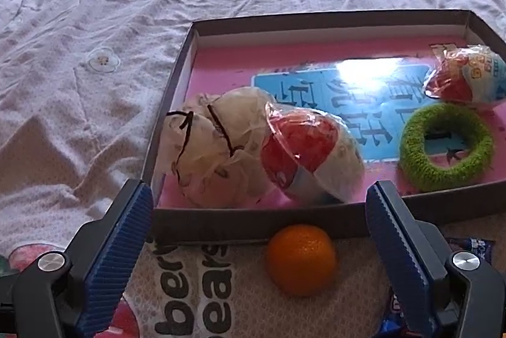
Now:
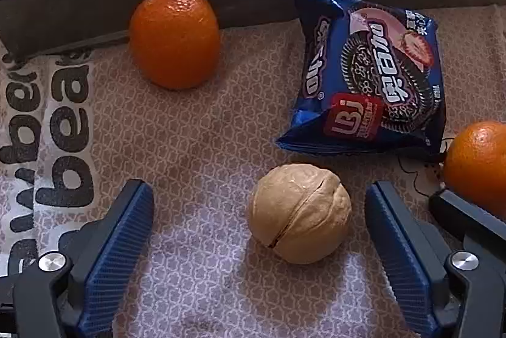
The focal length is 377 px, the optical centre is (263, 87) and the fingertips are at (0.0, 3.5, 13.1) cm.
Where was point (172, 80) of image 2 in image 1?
[298, 292]
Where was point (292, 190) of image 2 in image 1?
out of view
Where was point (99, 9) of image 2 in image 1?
[238, 223]
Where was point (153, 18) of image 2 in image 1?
[290, 255]
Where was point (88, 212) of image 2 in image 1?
out of view
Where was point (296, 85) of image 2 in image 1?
[385, 295]
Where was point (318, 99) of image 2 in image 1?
[400, 316]
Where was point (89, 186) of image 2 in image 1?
out of view
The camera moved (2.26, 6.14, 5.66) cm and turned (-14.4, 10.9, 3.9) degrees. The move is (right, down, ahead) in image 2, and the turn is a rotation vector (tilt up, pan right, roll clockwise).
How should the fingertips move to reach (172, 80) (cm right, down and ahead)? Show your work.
Match in image 1: (298, 292)
Lens distortion: too large to triangulate
Estimated depth ≈ 13.7 cm
Right of the camera = (x - centre x) · depth / focal length = (172 - 263) · 13.7 / 377 = -3.3 cm
Down from the camera = (y - centre y) · depth / focal length = (80 - 87) · 13.7 / 377 = -0.3 cm
From the fingertips = (right, down, depth) - fingertips = (-3.3, -0.3, 13.7) - (0.0, 3.5, 13.1) = (-3.3, -3.8, 0.6) cm
If I closed now, would that point be between the fingertips? no
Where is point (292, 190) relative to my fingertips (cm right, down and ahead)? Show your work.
Match in image 1: out of view, so can't triangulate
Estimated depth ≈ 10.4 cm
Right of the camera = (x - centre x) · depth / focal length = (292 - 263) · 10.4 / 377 = 0.8 cm
Down from the camera = (y - centre y) · depth / focal length = (190 - 87) · 10.4 / 377 = 2.8 cm
From the fingertips = (right, down, depth) - fingertips = (0.8, 2.8, 10.4) - (0.0, 3.5, 13.1) = (0.8, -0.7, -2.7) cm
If I closed now, would that point be between the fingertips? maybe
